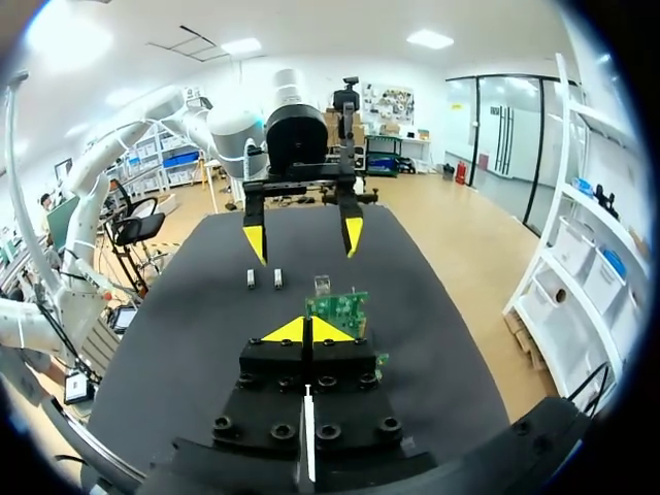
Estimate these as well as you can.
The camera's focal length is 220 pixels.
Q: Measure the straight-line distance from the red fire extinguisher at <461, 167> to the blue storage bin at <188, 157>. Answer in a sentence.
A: Measured point to point, the red fire extinguisher at <461, 167> and the blue storage bin at <188, 157> are 205.9 in apart.
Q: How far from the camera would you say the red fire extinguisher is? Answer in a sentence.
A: The distance from the camera to the red fire extinguisher comes out to 135.1 in.
